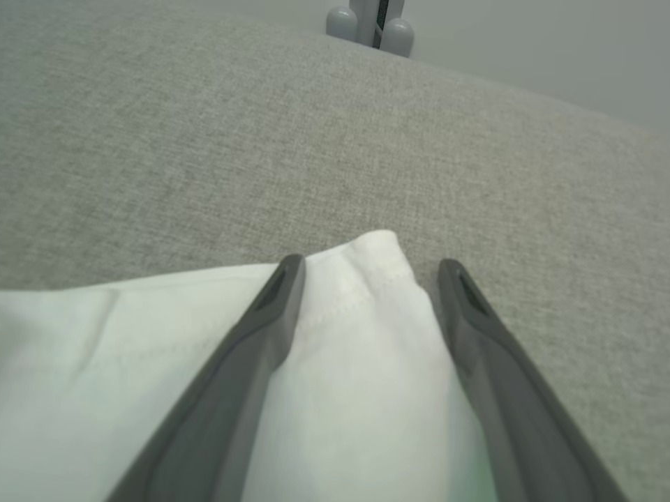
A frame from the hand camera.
(1) how far is the spot at column 560, row 369 from the spot at column 575, row 288 in real life
[centimetres] Just the number.
Solution: 2.9
(2) Which of the spot at column 128, row 47 or the spot at column 575, row 288 is the shorter distance from the camera?
Solution: spot at column 575, row 288
(3) At what distance from the camera does the spot at column 30, row 372 appear, in centimetres? Just the number.
Solution: 8.0
(4) How much distance lies between the spot at column 150, row 63 and the spot at column 128, row 47, point to point, in centimetres? Just the number.
Solution: 1.6
